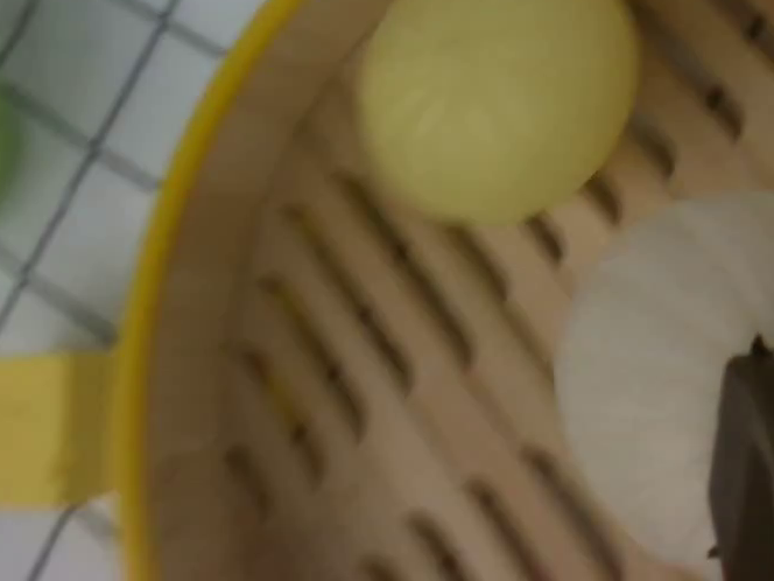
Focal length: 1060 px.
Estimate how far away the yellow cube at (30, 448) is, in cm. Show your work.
True span ≈ 3.7 cm
Edges: (30, 356), (30, 506)
Span in the image = 506 - 356 = 150 px
Distance = focal length · true span / span in the image = 1060 · 3.7 / 150 = 26.1 cm
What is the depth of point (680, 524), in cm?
12.5
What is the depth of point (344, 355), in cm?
24.5
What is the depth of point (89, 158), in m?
0.336
